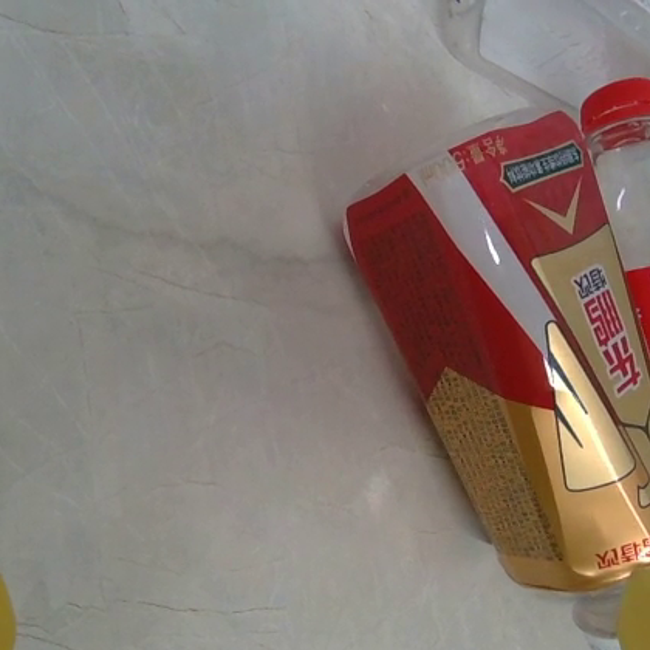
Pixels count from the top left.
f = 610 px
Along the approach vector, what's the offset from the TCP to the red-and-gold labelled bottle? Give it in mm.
It's 81 millimeters.
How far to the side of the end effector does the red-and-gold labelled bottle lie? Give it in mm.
That's 61 millimeters to the right.
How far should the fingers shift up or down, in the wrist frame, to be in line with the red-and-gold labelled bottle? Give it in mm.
4 millimeters up in the tool frame.
